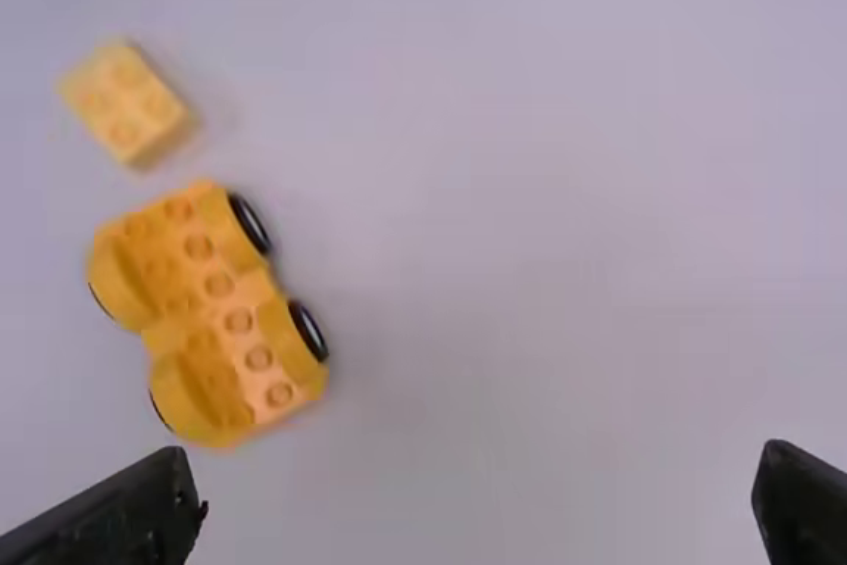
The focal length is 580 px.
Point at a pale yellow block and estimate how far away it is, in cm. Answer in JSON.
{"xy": [115, 93], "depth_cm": 21.5}
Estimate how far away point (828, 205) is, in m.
0.273
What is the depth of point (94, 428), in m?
0.227
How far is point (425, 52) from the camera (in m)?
0.252
